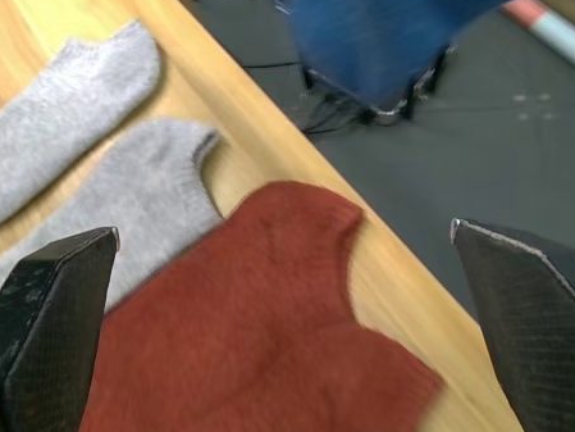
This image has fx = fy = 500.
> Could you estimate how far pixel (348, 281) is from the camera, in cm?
26.1
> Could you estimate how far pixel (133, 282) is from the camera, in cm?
26.3
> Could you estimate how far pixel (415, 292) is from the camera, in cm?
25.6
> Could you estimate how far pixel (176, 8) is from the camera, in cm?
35.3
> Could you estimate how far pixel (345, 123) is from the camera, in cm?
105.5
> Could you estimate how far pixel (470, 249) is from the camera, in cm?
10.2
